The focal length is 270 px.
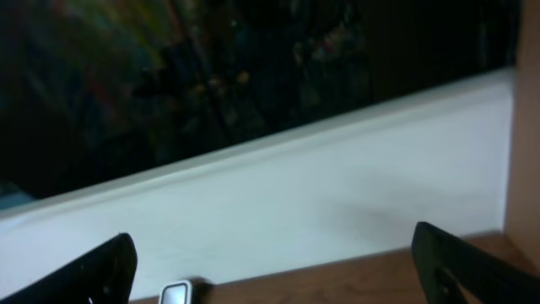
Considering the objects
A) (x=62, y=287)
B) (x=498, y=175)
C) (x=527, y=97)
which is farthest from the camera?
(x=498, y=175)

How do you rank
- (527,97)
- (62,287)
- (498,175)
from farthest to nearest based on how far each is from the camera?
(498,175) > (527,97) > (62,287)

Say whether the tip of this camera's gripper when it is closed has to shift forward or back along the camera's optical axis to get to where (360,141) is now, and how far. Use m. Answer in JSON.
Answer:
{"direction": "forward", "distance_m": 0.461}

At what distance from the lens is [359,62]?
59.6 cm

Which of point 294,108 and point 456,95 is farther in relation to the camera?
point 294,108

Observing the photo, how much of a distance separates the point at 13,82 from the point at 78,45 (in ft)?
0.62

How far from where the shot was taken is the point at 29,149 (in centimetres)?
69.2

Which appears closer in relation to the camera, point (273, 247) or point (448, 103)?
point (448, 103)

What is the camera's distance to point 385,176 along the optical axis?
23.04 inches

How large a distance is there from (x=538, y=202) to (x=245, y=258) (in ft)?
2.07

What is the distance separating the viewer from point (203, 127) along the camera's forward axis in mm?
663

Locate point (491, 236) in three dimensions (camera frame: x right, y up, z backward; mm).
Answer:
(537, -204, -650)

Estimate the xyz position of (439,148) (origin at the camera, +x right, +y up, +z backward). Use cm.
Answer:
(35.0, 0.5, -55.4)

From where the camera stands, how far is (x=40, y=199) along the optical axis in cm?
71.9

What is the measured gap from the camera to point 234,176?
1.959 feet

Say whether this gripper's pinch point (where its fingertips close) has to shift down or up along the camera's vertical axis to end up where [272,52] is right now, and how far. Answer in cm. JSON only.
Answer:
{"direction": "up", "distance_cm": 24.6}

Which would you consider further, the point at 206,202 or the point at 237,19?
the point at 206,202

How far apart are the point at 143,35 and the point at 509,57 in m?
0.73

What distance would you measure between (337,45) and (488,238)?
1.899 ft

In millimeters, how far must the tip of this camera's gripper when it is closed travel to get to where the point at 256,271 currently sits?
697

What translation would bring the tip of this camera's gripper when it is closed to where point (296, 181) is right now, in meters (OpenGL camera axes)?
(0.064, -0.031, -0.503)

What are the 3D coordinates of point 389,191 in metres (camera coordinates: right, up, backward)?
(0.269, -0.089, -0.602)

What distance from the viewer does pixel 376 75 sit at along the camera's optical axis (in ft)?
1.99

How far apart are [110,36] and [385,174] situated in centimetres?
65.5

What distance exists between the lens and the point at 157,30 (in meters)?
0.57

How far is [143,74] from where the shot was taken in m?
0.61

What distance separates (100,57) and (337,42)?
1.692 feet
